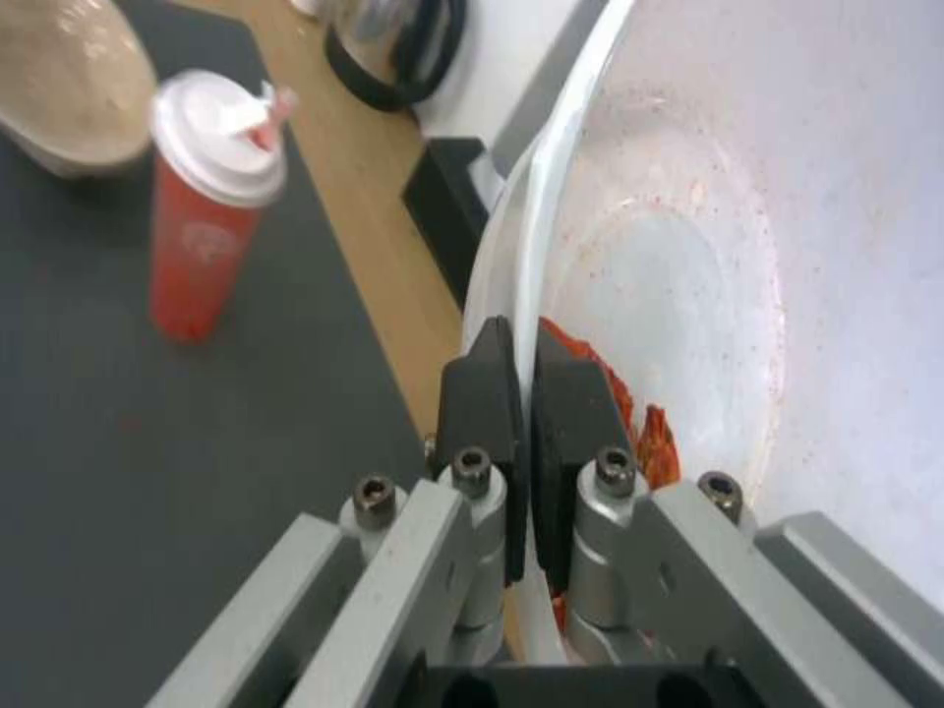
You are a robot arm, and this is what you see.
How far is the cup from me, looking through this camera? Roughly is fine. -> The depth at the cup is 35 centimetres.
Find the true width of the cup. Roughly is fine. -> Measured across, the cup comes to 9 centimetres.
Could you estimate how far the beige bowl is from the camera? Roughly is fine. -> The range from the camera to the beige bowl is 49 centimetres.
